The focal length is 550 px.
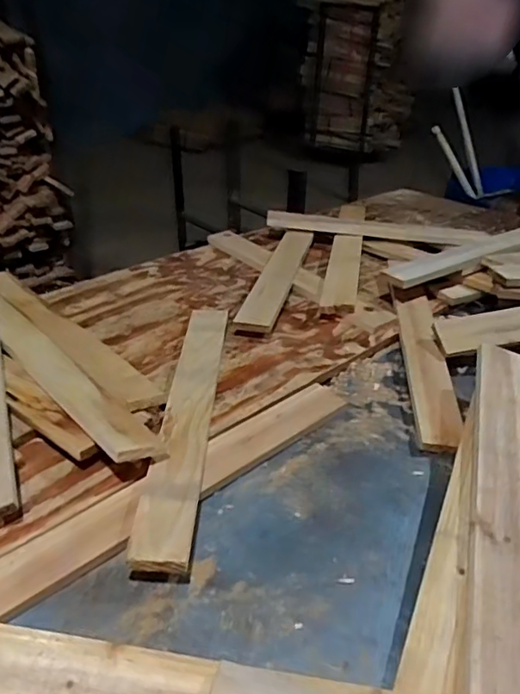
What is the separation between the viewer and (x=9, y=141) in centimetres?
164.6

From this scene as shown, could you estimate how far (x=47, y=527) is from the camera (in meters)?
0.560

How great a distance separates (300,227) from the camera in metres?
1.122

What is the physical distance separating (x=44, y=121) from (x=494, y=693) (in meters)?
1.770

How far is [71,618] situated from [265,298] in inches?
21.10

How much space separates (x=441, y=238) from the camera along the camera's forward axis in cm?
106.5

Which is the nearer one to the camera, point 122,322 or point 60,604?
point 60,604

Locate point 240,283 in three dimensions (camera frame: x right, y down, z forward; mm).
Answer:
(-35, -114, 1001)

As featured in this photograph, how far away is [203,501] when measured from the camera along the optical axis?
0.605 meters

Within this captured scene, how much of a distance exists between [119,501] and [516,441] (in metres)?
0.437

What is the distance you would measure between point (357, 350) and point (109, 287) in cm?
46.3

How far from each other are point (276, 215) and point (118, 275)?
345mm

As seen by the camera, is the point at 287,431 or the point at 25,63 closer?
the point at 287,431

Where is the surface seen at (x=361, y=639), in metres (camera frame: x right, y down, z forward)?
(0.090, 0.260, 0.493)

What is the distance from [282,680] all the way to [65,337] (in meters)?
0.562

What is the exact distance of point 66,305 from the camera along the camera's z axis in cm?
92.9

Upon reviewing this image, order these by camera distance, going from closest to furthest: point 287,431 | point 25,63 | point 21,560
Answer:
point 21,560
point 287,431
point 25,63

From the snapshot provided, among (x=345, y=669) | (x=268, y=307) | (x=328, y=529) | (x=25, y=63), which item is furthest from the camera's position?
(x=25, y=63)

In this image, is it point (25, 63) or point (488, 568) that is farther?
point (25, 63)

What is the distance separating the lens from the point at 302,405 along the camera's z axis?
0.726 m

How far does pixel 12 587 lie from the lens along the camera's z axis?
1.665ft

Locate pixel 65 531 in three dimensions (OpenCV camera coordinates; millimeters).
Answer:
(-196, 186, 558)

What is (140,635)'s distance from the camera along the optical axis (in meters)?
0.489
